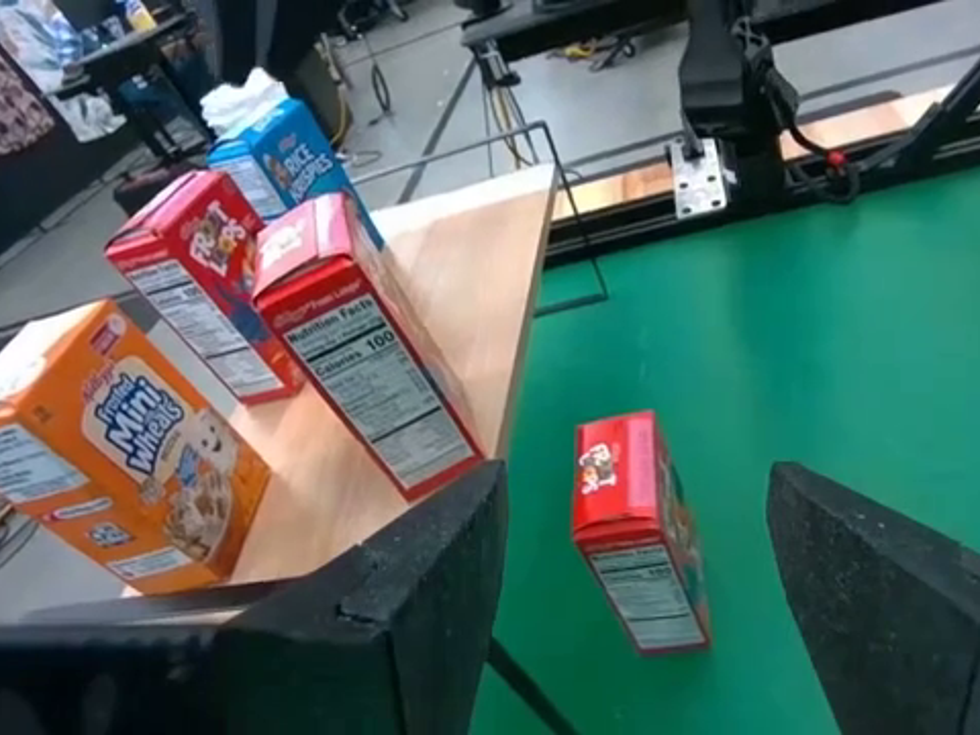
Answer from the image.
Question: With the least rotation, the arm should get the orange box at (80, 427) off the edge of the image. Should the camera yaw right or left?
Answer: Right.

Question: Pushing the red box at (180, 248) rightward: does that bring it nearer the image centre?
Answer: Yes.

